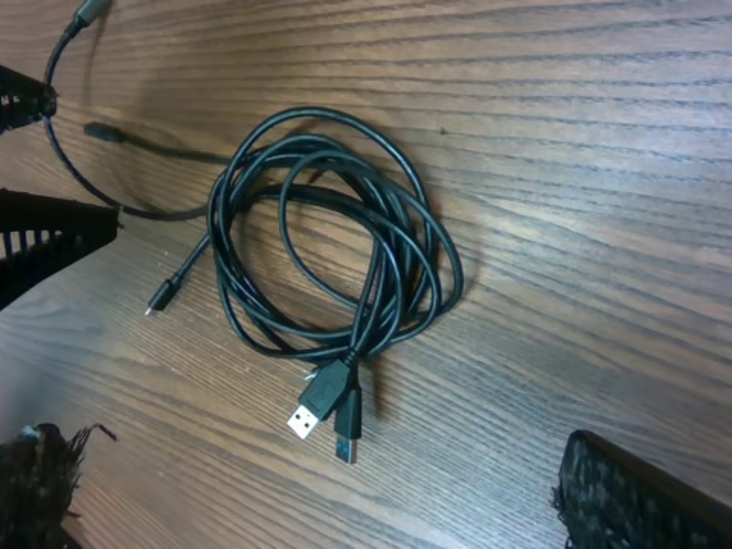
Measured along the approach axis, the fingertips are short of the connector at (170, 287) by 0.217 metres.
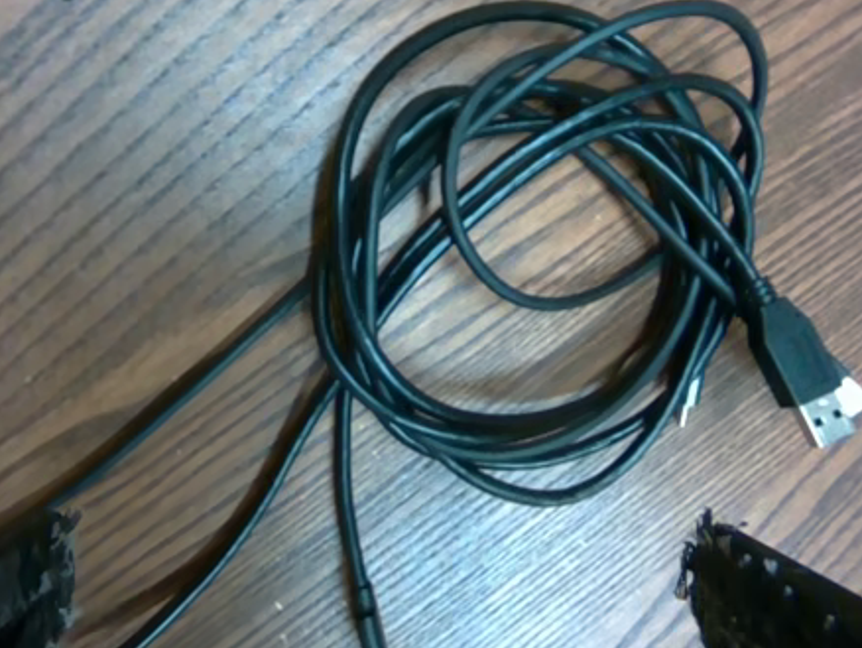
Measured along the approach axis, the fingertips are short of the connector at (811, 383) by 0.076 metres.
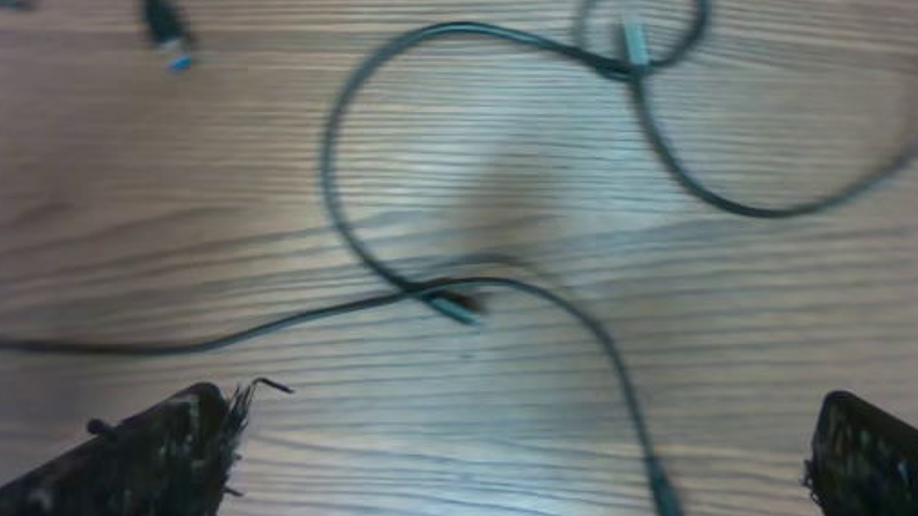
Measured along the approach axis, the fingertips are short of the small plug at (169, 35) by 0.238 metres.
